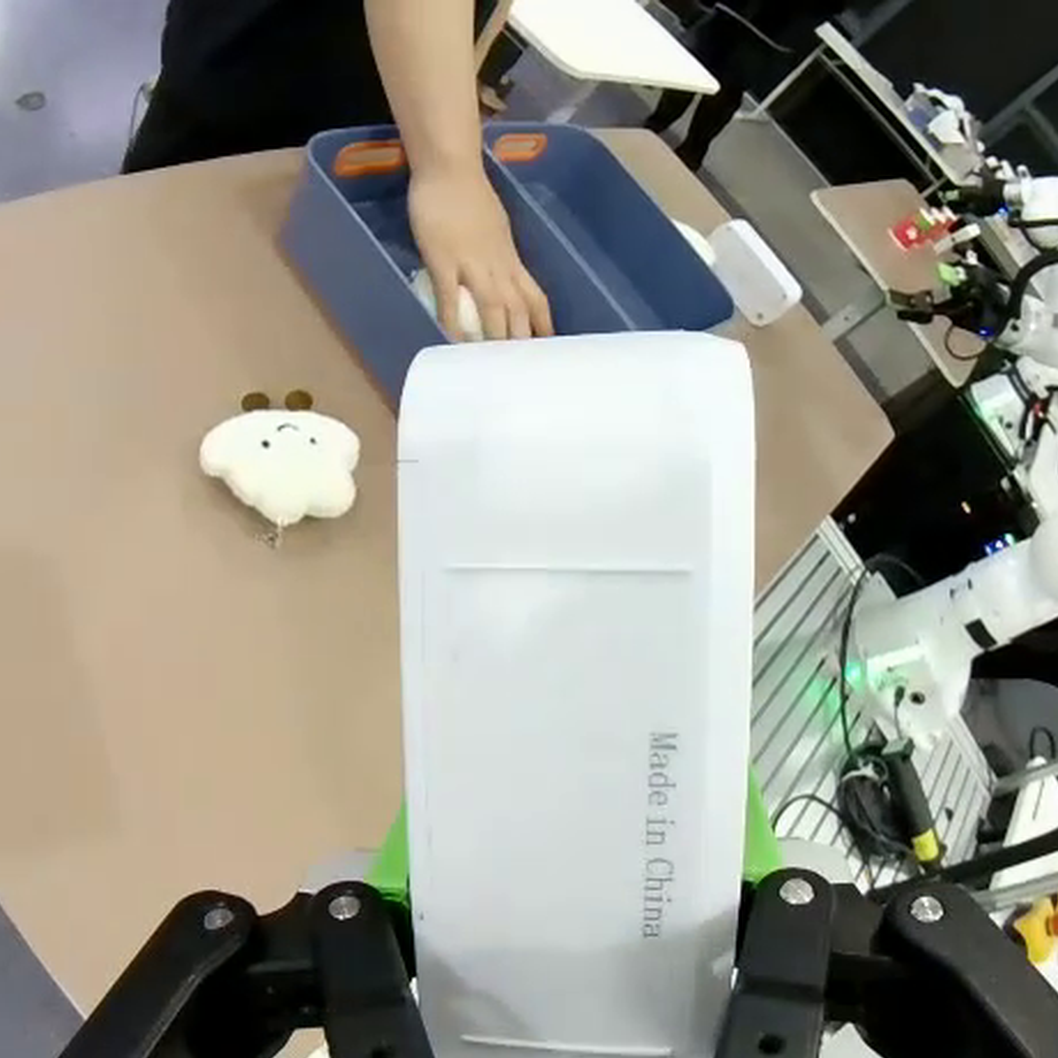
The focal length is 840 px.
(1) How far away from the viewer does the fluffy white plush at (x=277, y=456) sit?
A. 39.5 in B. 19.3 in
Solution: B
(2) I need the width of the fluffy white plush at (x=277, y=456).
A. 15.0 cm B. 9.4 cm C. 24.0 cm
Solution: B
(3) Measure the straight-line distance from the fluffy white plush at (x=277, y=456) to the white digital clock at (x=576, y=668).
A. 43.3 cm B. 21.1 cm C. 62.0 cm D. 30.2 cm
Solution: A
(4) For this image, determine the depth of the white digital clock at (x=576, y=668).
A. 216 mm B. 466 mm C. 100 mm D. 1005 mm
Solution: C
